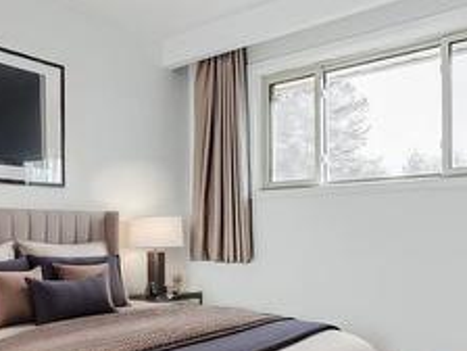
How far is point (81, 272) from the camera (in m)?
2.801
